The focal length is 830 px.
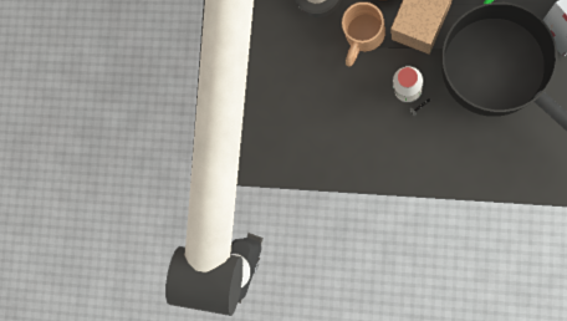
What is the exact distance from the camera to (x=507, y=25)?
1369 mm

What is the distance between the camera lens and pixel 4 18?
2.449 meters

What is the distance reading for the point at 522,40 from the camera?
136.4 cm

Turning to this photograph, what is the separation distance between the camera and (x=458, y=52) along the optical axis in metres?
1.379

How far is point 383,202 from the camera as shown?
7.409 ft

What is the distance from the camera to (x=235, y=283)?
0.873 meters

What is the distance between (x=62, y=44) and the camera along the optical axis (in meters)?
2.417

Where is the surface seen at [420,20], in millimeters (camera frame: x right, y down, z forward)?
(215, -219, 1305)

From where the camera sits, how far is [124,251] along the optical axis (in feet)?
7.735

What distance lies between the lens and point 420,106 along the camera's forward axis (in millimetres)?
1380
